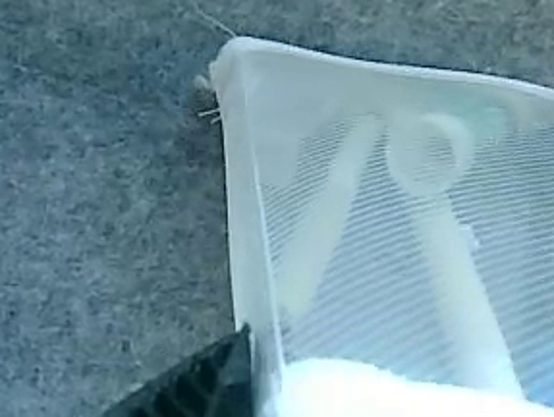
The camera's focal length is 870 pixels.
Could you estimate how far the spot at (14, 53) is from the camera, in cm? 29 cm.
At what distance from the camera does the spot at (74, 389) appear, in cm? 27 cm.
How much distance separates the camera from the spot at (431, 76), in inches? 12 in.
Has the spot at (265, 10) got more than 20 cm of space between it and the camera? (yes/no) Yes.
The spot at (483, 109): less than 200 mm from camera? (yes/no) No.
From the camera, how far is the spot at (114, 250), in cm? 28 cm.
